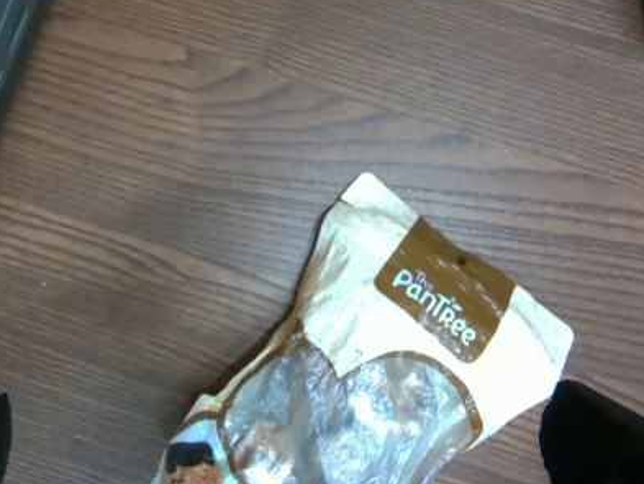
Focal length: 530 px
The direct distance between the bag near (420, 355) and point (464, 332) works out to three centimetres.
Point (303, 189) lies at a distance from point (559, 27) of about twenty centimetres.
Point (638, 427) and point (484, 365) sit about twenty-three centimetres from each other.
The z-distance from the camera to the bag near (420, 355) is thirty centimetres.
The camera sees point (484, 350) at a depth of thirty centimetres.
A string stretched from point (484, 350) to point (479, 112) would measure fifteen centimetres.
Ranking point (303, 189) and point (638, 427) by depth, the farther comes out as point (303, 189).
